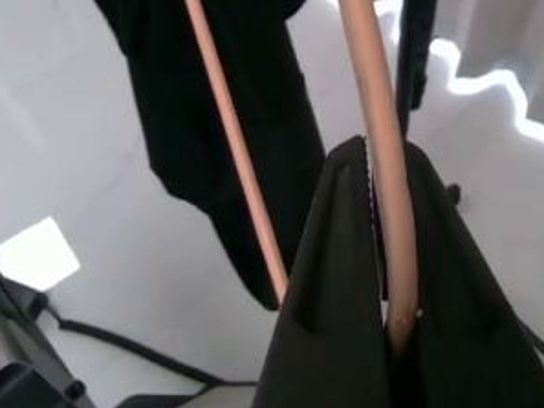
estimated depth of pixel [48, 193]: 1.42 m
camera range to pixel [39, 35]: 1.64 m
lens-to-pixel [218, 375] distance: 1.17 m
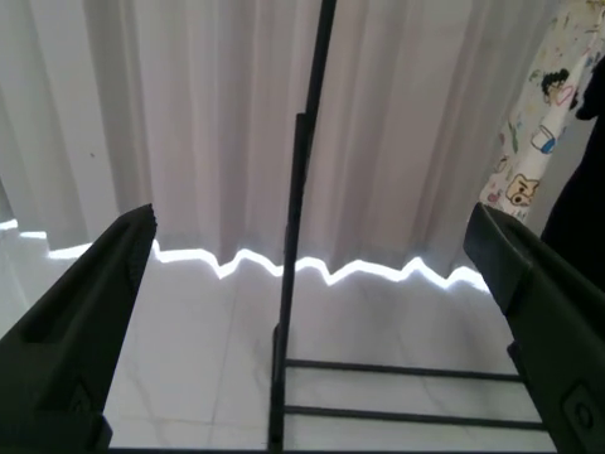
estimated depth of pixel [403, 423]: 1.06 m
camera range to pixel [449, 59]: 1.13 m
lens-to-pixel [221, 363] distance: 1.12 m
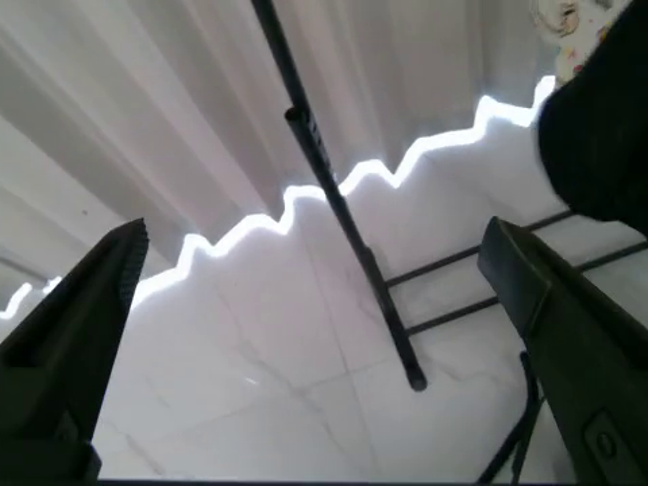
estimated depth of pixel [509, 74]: 1.31 m
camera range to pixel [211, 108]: 1.08 m
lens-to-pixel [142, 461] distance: 1.14 m
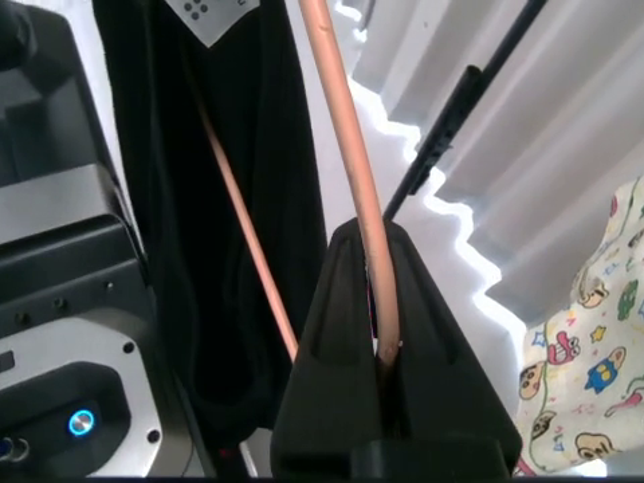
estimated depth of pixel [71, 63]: 0.40 m
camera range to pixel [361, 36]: 1.83 m
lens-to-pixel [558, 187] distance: 1.13 m
